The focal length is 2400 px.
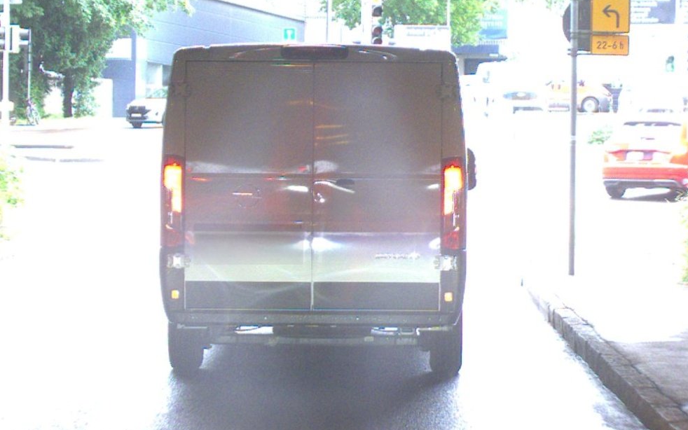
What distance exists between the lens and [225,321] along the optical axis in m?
15.3

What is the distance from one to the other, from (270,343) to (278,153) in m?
1.50

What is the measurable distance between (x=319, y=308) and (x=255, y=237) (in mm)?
604

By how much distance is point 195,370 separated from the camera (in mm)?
15280

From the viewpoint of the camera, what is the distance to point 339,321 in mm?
15315

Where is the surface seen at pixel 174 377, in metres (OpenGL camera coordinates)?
(-1.14, -1.08, -16.15)

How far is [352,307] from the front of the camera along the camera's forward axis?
15344 millimetres

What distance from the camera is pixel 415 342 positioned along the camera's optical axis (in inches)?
616

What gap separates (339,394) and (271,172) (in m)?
1.47

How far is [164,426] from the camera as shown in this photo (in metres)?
13.3

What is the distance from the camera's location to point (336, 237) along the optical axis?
602 inches

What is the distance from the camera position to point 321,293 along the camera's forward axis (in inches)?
602

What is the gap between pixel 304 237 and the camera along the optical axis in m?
15.3

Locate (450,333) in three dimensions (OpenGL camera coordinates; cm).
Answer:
(67, -74, -1522)

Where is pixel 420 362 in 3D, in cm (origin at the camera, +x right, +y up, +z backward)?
(49, -93, -1522)
